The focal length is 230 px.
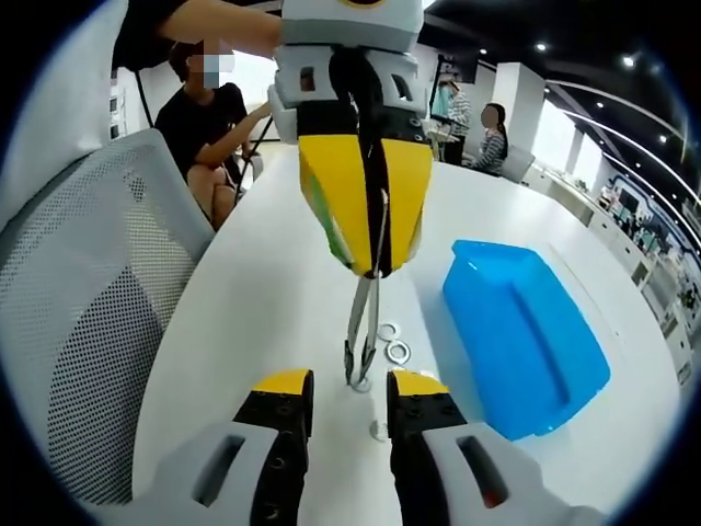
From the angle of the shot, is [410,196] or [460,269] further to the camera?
[460,269]

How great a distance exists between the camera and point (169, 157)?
0.565 ft

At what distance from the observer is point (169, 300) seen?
0.589ft

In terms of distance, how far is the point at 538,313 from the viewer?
0.182m

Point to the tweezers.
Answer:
[367,318]

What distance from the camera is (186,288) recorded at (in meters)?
0.175

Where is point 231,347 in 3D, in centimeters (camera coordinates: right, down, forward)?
(-8.6, 5.8, 14.3)

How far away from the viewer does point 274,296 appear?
0.609 feet

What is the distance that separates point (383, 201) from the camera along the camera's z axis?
0.072 meters

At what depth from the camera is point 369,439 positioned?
109 mm

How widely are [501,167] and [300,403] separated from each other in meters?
2.311

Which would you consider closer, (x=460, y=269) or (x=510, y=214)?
(x=460, y=269)

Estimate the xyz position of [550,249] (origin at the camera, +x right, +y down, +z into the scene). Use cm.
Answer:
(38.8, -3.6, 32.8)

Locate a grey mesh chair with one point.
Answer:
[99,318]

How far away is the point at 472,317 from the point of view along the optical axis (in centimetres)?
15.7

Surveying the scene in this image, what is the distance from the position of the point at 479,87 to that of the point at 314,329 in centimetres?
492.6

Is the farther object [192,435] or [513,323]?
[513,323]

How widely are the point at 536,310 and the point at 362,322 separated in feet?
0.616

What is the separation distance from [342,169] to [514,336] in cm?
21.0
